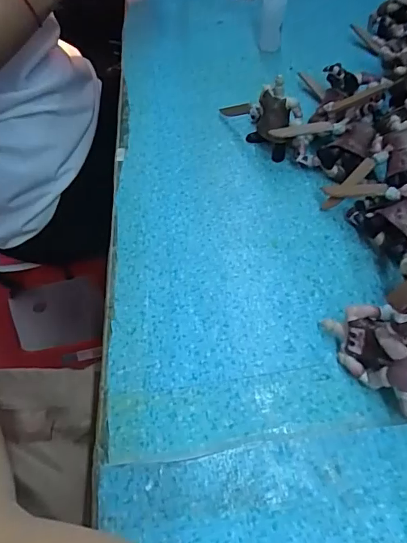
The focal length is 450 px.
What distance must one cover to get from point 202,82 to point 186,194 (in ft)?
0.508

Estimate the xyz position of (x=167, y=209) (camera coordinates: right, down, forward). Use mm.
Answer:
(-26, -45, 321)

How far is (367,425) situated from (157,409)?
0.106 meters

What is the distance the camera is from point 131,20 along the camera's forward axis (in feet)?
1.601

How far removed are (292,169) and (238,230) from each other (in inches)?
3.00

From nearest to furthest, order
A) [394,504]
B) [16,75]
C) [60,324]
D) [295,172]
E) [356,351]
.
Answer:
[394,504] → [356,351] → [295,172] → [16,75] → [60,324]

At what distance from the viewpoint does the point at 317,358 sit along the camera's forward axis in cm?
25.4

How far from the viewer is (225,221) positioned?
0.312m

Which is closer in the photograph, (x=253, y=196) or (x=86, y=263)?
(x=253, y=196)

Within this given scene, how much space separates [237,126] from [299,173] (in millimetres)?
74

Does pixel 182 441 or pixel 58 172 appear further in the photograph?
pixel 58 172

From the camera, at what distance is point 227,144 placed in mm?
365

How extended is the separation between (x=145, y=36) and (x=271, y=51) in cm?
13.9

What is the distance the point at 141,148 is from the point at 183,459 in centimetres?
23.8

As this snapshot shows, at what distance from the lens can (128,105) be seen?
0.396m

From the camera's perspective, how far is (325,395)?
0.242m

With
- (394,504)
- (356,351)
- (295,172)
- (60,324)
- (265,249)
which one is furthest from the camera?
(60,324)

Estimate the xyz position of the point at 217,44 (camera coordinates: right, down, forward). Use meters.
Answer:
(0.015, -0.238, 0.458)

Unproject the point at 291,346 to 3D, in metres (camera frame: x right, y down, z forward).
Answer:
(0.049, 0.042, 0.259)

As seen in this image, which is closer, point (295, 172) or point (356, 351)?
point (356, 351)

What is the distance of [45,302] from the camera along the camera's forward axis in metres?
1.117

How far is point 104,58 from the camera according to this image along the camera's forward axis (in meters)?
1.063

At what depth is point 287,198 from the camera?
1.069ft
